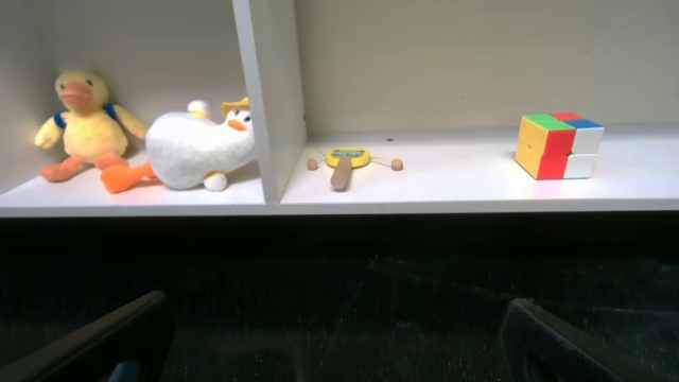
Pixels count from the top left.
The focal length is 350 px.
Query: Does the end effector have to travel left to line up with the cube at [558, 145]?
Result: No
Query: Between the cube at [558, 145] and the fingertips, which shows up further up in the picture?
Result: The cube at [558, 145].
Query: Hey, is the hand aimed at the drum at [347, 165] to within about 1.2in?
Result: No
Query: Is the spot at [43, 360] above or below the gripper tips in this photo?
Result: Below.
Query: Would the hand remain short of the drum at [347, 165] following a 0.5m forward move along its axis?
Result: No
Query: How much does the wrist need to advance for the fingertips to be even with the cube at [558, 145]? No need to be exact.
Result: About 22cm.
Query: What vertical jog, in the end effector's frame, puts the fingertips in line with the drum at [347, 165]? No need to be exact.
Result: Down 7cm.
